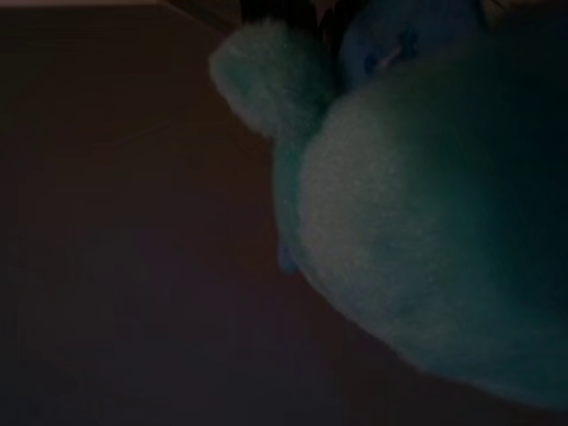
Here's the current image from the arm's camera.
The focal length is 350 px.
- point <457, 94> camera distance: 6.4 cm
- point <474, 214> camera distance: 6.4 cm
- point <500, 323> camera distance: 6.7 cm
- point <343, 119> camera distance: 7.2 cm
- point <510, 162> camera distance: 6.1 cm
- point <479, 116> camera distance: 6.3 cm
